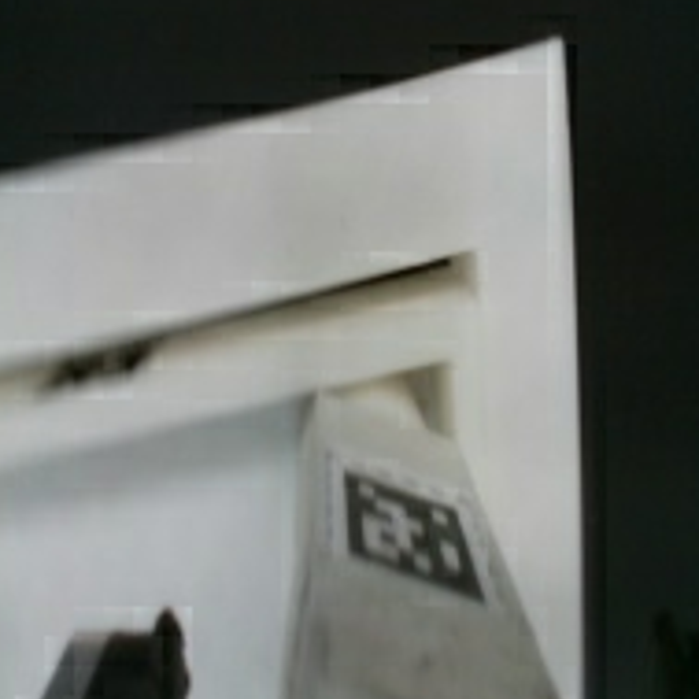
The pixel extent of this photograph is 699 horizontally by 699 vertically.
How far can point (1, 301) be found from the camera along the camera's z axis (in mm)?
114

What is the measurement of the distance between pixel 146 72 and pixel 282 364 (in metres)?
0.052

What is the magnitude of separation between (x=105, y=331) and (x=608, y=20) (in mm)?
120

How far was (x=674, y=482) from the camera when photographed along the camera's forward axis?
154mm

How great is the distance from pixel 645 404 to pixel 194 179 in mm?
117

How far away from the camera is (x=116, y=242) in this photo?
4.48 inches

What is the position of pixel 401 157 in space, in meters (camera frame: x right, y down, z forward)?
(0.010, -0.021, 0.115)

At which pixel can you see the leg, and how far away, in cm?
[408, 549], 8.8 cm

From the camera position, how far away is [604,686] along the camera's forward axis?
160 millimetres

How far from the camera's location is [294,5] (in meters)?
0.136

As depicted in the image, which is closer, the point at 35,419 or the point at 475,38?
the point at 35,419

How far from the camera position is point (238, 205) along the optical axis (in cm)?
11.4

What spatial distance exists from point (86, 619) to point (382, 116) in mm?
103

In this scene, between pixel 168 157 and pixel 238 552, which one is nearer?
pixel 168 157

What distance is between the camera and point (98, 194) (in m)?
0.113

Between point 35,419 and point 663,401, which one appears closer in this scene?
point 35,419

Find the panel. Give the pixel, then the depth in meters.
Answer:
(179, 253), 0.115 meters

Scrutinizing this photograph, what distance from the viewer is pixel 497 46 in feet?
0.454

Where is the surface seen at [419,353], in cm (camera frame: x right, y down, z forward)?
(1.4, 0.0, 11.9)
